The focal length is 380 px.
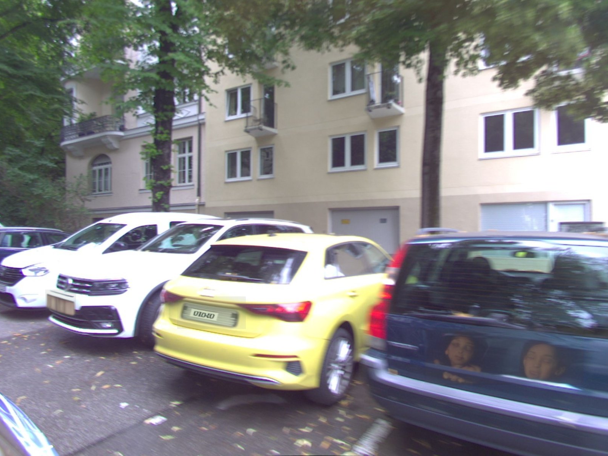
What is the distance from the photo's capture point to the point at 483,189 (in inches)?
463

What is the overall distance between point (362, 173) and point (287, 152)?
3541 mm

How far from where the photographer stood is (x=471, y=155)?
11954 mm

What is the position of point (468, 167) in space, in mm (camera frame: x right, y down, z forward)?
(5237, -1882, 11887)

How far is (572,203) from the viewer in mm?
10599

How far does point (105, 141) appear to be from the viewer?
22.0 metres

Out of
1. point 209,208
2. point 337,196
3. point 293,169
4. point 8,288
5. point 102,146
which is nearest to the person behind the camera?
point 8,288

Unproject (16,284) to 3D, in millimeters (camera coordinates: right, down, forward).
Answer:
(-4501, 860, 6072)

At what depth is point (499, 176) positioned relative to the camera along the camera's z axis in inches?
453

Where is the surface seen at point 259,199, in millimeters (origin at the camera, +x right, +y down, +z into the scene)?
(-1932, -1201, 16526)

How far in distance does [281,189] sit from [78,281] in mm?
11795

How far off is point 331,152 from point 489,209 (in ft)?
19.9

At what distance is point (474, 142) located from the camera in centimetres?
1192

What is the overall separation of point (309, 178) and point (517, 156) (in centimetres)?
736

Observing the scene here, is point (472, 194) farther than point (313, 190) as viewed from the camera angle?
No

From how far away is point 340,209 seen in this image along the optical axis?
14.5m

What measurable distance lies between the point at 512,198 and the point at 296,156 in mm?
8084

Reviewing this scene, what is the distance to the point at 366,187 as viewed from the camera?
45.5 ft

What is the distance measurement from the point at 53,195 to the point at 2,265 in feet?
28.6

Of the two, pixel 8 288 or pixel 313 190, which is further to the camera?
pixel 313 190

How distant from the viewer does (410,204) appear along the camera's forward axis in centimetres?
1298

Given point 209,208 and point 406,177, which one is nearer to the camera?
point 406,177

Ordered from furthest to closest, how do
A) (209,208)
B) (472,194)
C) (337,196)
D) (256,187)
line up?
(209,208), (256,187), (337,196), (472,194)
